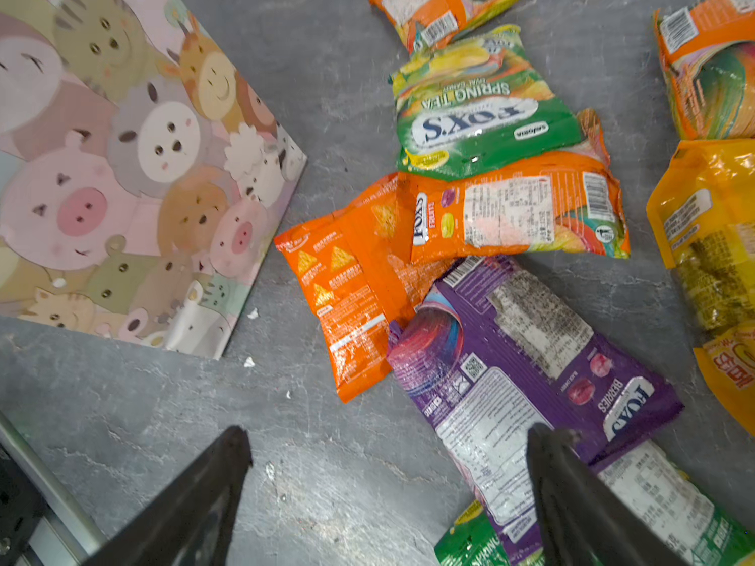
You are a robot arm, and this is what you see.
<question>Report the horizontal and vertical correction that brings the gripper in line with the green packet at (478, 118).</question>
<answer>I'd say 7.8 cm right and 5.4 cm up.</answer>
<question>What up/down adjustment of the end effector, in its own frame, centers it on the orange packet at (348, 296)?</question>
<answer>The TCP, moving up or down in gripper coordinates to center on the orange packet at (348, 296), needs to go 5.9 cm down.</answer>
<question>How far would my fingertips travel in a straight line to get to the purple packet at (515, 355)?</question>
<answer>approx 13.8 cm</answer>
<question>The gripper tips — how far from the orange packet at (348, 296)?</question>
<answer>Close to 17.1 cm.</answer>
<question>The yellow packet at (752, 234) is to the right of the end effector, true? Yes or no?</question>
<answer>yes</answer>
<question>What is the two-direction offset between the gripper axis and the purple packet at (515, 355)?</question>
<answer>The gripper should go 8.1 cm right and 5.8 cm down.</answer>
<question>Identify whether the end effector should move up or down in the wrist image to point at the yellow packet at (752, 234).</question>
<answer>Up, as the camera sees it.</answer>
